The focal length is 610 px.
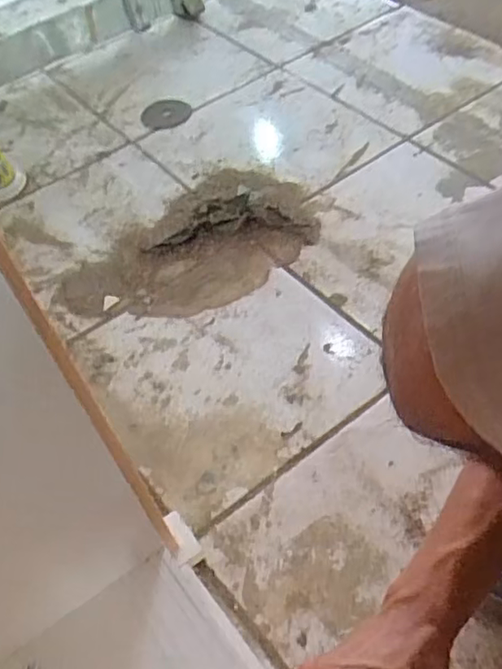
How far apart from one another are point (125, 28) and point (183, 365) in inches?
28.04

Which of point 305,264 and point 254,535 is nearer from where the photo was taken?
point 254,535

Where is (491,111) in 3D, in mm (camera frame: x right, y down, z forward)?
(355, -323, 924)

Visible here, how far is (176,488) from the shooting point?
0.596 m

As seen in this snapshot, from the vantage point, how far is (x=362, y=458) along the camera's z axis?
1.936ft

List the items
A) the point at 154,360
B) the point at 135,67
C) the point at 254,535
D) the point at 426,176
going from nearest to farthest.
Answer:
the point at 254,535 < the point at 154,360 < the point at 426,176 < the point at 135,67

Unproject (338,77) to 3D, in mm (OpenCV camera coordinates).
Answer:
(140, -401, 1006)

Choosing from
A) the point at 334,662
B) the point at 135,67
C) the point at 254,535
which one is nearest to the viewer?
the point at 334,662

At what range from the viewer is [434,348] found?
7.85 inches

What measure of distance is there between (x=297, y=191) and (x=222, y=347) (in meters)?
0.276

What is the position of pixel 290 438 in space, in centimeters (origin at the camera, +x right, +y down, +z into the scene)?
(4.0, 10.8, 61.4)

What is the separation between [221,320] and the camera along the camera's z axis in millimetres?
724

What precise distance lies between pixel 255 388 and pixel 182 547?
19.2cm

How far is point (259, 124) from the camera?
939 mm

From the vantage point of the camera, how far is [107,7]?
1102 millimetres

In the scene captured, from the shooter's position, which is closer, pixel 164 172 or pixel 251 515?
pixel 251 515

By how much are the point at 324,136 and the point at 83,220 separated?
0.369 meters

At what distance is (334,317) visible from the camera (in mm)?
711

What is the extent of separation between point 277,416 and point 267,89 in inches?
23.26

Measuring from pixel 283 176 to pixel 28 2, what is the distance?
79.2 cm

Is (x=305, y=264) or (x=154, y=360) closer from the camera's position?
(x=154, y=360)

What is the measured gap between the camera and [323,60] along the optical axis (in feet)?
3.388

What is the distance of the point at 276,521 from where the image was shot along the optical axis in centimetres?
55.8
